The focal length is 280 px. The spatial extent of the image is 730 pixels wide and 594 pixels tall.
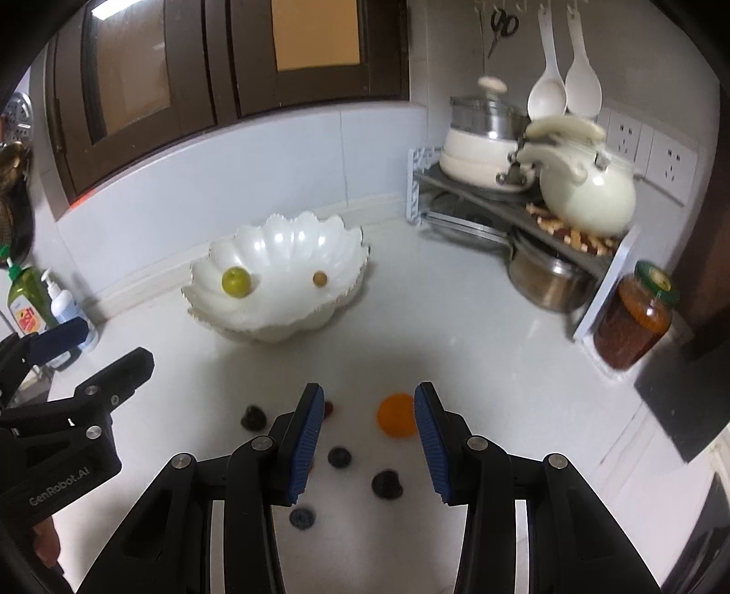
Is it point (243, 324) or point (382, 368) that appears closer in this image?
point (382, 368)

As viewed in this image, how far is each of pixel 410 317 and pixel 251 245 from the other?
31.0 cm

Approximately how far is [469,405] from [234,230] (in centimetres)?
48.6

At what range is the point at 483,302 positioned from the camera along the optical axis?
404 mm

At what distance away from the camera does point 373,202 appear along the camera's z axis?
21.85 inches

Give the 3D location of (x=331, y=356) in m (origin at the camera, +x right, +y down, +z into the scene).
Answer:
(-0.047, 0.053, 0.345)

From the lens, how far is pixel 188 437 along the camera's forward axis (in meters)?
0.261

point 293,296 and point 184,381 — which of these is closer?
point 184,381

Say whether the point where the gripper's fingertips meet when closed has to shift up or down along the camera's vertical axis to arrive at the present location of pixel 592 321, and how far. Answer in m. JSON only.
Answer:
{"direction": "up", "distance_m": 0.027}

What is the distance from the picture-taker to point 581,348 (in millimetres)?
328

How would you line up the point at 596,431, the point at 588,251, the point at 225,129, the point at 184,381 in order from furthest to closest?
the point at 225,129 > the point at 184,381 > the point at 588,251 > the point at 596,431

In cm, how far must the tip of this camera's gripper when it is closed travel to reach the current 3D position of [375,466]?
16.2

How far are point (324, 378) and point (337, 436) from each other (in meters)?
0.075

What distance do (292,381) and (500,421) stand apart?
24.4 cm

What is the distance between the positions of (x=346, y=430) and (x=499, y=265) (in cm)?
38.9

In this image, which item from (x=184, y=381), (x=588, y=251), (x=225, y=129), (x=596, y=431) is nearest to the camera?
(x=596, y=431)

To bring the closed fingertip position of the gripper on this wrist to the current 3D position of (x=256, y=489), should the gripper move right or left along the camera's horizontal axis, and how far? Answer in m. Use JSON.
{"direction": "left", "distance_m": 0.029}

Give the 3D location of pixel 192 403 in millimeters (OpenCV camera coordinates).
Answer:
(-224, 113, 294)

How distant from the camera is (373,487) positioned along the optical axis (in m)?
0.219

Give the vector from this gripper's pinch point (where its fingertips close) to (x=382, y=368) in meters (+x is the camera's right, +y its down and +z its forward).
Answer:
(0.015, 0.027, 0.201)

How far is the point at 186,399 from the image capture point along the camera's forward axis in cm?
29.7

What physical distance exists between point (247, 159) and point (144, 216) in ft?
0.708

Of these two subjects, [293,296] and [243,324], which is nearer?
[243,324]

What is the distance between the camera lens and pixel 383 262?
1.580 feet

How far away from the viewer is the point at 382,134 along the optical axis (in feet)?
1.530

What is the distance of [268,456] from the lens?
0.071m

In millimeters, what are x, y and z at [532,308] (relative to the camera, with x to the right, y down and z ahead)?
(256, -9, 391)
